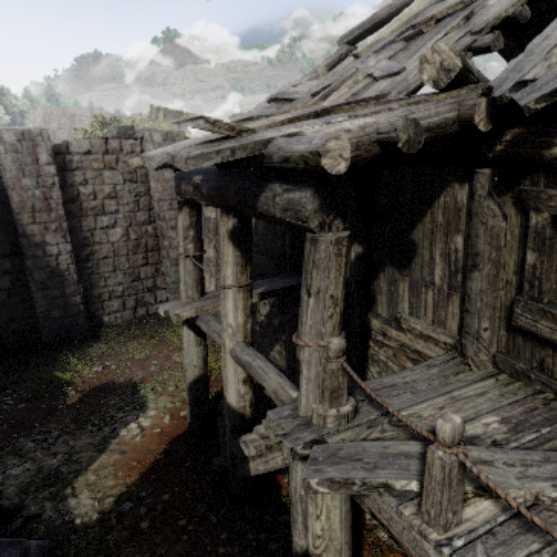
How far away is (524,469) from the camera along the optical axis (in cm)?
367

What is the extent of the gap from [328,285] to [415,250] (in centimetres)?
241

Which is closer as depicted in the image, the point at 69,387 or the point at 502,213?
the point at 502,213

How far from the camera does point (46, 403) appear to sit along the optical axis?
11.7m

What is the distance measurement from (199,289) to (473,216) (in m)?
5.11

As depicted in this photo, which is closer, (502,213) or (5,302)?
(502,213)

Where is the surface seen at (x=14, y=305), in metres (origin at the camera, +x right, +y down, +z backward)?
(-7.75, 0.77, -15.24)

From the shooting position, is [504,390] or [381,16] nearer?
[504,390]

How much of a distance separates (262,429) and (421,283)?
2767 mm

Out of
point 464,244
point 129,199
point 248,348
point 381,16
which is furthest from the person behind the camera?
point 129,199

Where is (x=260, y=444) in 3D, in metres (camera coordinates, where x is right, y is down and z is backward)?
(-0.20, 2.05, -6.15)

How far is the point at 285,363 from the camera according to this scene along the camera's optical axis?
35.6 ft

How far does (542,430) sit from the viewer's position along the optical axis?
13.9 feet

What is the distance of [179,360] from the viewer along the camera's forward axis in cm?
1316

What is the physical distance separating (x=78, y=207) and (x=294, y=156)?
521 inches

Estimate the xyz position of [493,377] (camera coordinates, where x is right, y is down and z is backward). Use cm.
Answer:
(239, 109, -525)

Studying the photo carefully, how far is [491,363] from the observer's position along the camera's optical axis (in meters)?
5.43

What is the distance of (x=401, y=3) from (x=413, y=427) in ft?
38.5

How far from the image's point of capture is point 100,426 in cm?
1026

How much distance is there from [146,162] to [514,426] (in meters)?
4.66

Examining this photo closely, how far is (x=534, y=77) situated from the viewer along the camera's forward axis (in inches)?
167

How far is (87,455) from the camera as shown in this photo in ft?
30.7

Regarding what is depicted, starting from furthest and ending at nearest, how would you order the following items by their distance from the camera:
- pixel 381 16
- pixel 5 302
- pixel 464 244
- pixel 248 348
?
1. pixel 5 302
2. pixel 381 16
3. pixel 248 348
4. pixel 464 244
